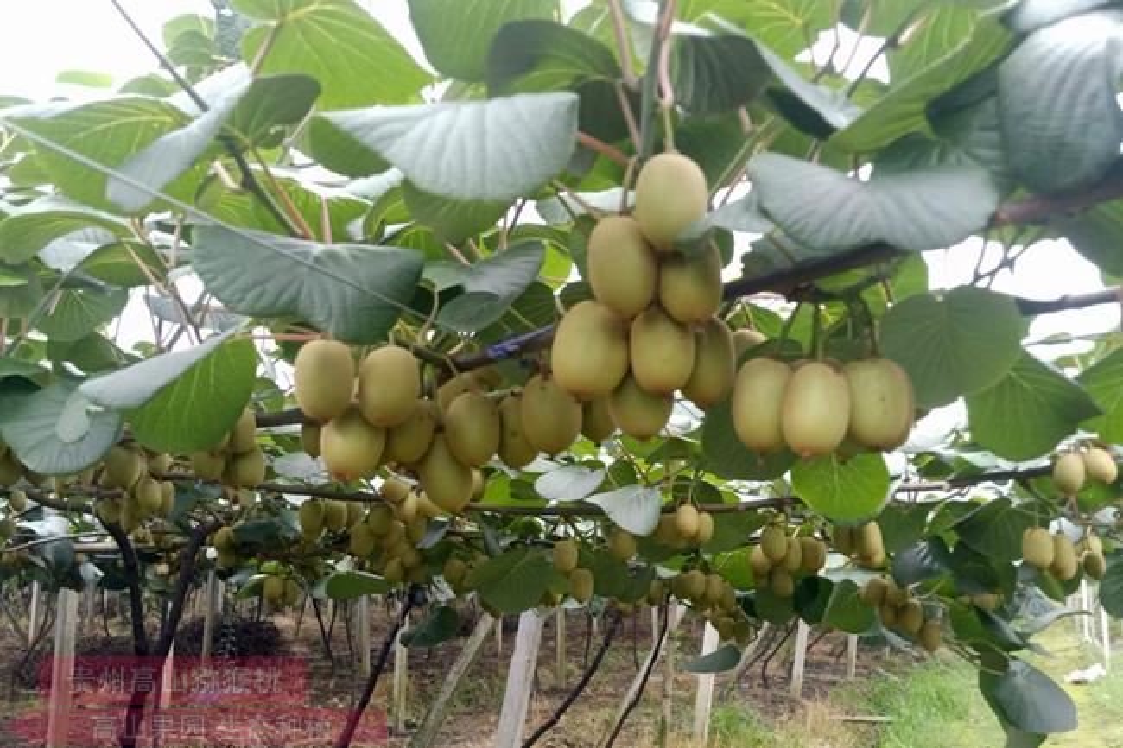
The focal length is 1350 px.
### Of the spot at column 465, row 318 and the green leaf seen at column 472, row 142, which has the smaller depth?
the green leaf seen at column 472, row 142

### Give me the range from the camera to the spot at column 738, row 137. Report lengths in centimetres.
approx. 97.3 cm

### please estimate depth for the yellow-green kiwi fruit seen at column 621, row 266
Report lengths in centimetres.
approx. 85.5 cm

### Work out how far the spot at column 1039, row 171 is from the camera's viewpoint. Report lengths in centimetres.
approx. 80.8 cm

### Estimate the camera's range to the cluster of kiwi fruit seen at column 647, row 310. Report lengths in centimetres.
approx. 88.4 cm

### Is the gap between the camera and the spot at column 942, row 216 smaller than 40 cm? (Y/N)
N

### what is distance between the green leaf seen at column 472, row 142 and the yellow-green kiwi fruit seen at column 621, row 266
Report lengths in centimetres.
approx. 12.3 cm

### Compute the norm of the vector from the cluster of kiwi fruit seen at column 647, row 310 to the spot at column 465, row 318. Report lengths in centimetres.
approx. 20.6 cm

